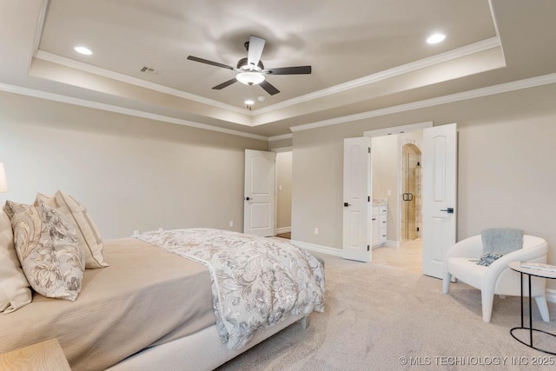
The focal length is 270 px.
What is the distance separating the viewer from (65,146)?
3902 mm

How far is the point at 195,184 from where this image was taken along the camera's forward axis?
5.34m

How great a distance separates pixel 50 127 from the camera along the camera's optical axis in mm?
3793

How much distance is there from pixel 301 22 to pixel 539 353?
10.9 feet

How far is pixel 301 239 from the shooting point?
18.0ft

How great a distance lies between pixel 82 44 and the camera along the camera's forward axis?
3.01 meters

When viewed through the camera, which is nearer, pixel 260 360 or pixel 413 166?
pixel 260 360

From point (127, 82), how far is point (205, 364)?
3854mm

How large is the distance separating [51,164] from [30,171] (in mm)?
241

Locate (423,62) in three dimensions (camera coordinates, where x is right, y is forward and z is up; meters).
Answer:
(1.79, 3.31, 1.52)

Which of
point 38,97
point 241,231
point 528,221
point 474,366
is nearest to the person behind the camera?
point 474,366

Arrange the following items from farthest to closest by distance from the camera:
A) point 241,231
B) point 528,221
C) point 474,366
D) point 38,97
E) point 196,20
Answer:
1. point 241,231
2. point 38,97
3. point 528,221
4. point 196,20
5. point 474,366

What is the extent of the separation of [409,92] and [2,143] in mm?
5358

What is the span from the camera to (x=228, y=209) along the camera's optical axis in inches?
231

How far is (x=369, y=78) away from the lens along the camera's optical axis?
12.4 feet

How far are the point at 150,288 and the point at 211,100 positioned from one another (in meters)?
4.03

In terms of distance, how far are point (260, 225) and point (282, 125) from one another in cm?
239

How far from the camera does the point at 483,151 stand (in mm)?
3461

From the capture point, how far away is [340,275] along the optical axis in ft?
12.2

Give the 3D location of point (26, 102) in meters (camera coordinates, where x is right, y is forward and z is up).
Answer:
(-3.40, 3.64, 1.13)

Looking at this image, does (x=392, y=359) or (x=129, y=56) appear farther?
(x=129, y=56)

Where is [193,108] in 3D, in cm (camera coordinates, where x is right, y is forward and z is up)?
(-147, 466, 134)

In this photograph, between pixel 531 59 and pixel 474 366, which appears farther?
pixel 531 59
